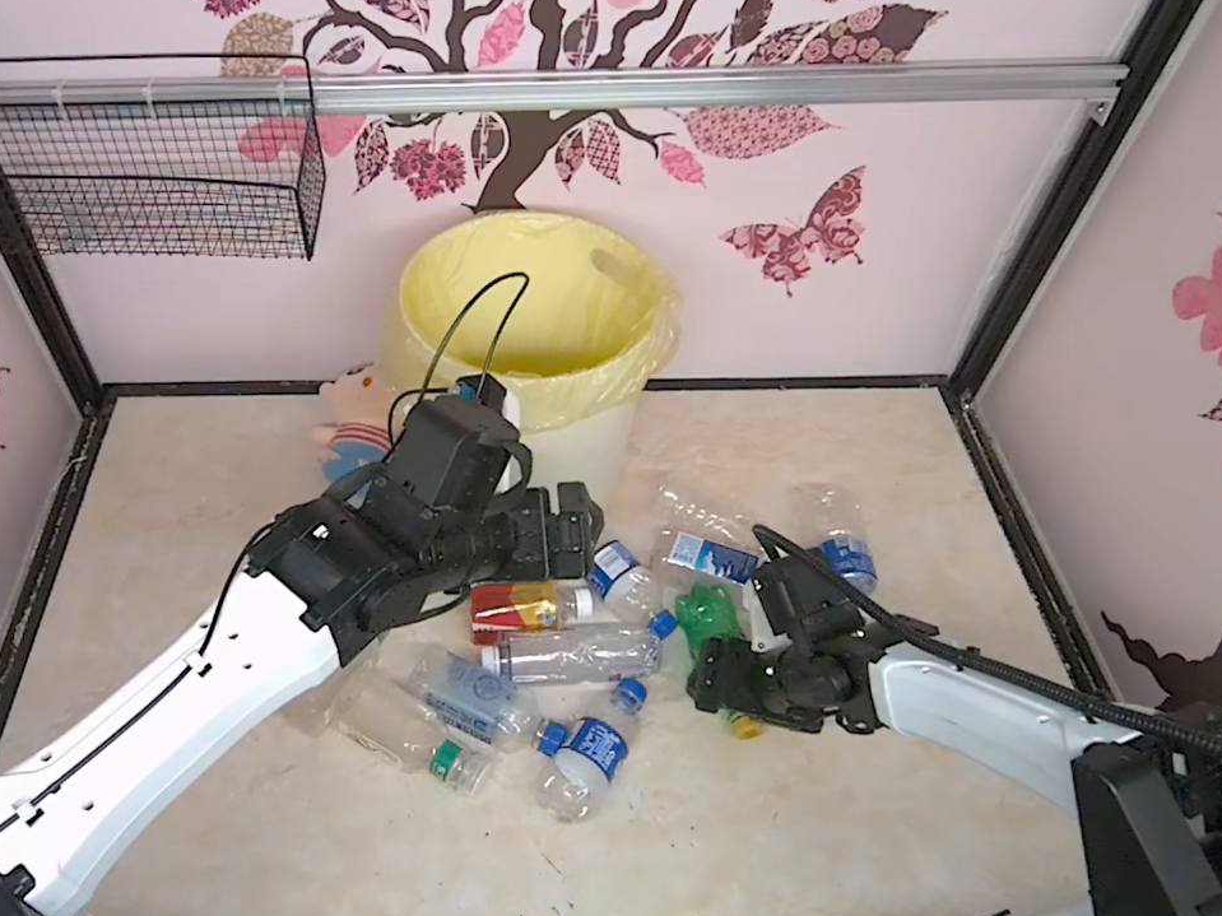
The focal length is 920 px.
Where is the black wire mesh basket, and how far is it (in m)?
(193, 166), 1.234 m
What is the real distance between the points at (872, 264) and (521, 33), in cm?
54.0
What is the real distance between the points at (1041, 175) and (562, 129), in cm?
56.2
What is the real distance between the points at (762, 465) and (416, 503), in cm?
73.9
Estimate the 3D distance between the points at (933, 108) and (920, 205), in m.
0.134
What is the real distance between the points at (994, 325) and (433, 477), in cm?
96.0
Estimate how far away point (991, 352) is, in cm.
120.8
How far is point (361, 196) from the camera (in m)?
1.063
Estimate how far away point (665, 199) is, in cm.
107.7
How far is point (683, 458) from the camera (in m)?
1.165
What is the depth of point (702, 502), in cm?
109.3
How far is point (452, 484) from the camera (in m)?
0.540
